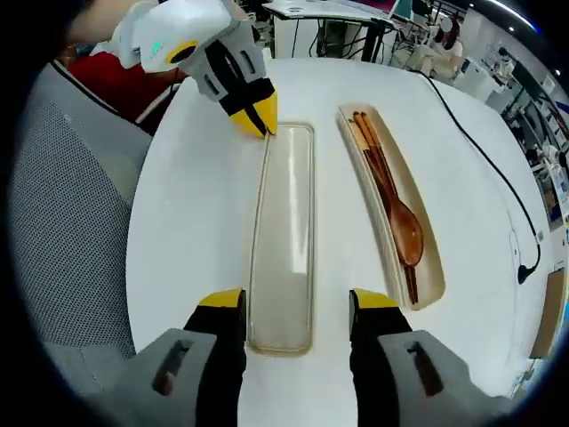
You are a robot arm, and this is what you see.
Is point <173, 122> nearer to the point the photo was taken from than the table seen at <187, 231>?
No
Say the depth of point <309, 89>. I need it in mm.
250 millimeters
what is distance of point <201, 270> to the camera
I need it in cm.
14.6 centimeters
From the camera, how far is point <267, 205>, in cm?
17.2 centimeters
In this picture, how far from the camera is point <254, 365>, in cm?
11.4 centimeters
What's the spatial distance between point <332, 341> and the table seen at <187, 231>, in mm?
164 millimeters
